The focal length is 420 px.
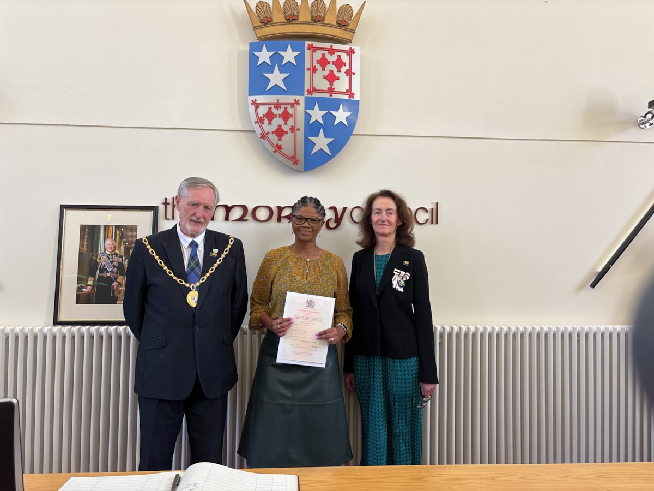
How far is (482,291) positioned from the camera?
112 inches

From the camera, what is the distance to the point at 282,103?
265cm

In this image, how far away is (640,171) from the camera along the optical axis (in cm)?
297

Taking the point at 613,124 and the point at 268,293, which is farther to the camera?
the point at 613,124

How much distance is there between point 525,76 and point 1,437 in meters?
3.28

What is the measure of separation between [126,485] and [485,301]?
7.99 ft

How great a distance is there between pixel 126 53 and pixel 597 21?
10.5 ft

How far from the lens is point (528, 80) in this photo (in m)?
2.90

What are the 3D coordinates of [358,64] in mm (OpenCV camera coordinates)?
(204, -1176, 2729)

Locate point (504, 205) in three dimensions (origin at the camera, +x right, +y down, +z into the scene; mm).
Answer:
(1221, -275, 2877)

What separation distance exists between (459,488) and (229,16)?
9.38ft

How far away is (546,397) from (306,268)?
1858mm

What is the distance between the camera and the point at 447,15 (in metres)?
2.85

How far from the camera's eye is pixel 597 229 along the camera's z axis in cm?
294

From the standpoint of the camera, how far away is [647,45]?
2.97m

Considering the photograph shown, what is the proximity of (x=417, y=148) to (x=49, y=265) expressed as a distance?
97.9 inches

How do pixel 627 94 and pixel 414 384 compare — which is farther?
pixel 627 94

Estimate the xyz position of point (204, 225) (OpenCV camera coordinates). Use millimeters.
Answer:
(-624, -101, 2139)

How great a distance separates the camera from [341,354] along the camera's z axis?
2.65 metres

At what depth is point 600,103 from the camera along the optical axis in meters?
2.94
